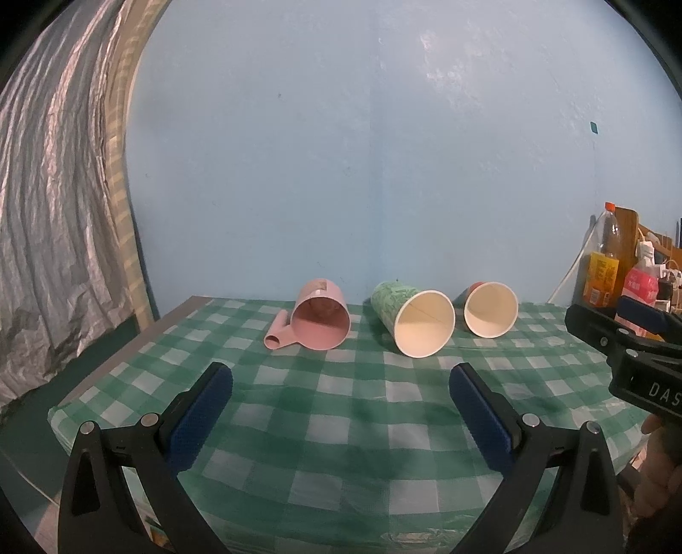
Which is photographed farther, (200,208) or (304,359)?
(200,208)

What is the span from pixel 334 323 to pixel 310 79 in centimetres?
41.2

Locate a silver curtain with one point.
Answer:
[51,213]

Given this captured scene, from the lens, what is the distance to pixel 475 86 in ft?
1.073

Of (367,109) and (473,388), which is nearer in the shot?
(473,388)

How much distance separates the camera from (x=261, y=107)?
1.203ft

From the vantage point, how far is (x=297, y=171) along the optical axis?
405 millimetres

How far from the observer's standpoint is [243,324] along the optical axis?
37.3 cm

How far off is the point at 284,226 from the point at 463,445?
0.407m

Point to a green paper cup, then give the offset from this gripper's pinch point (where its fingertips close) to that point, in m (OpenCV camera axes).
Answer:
[416,320], offset (0.110, 0.012, 0.233)

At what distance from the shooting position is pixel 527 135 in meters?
0.346

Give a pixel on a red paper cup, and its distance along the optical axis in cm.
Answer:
(490, 309), 38.3 cm

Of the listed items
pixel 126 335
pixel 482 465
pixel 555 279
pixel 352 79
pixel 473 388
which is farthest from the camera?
pixel 555 279

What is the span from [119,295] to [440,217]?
64.7 centimetres

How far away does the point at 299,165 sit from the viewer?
40.1cm

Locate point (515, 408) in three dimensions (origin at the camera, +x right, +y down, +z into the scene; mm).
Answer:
(179, 123, 202)

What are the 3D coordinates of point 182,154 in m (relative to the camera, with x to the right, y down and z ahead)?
(-0.307, -0.260, 0.394)

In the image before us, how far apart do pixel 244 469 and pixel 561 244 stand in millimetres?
650

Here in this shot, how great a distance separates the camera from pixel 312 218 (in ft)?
1.409

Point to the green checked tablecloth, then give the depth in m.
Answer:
(341,426), 0.200 m

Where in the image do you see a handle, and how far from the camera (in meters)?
(278, 331), 0.318 meters

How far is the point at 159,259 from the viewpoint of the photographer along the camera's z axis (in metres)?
0.465
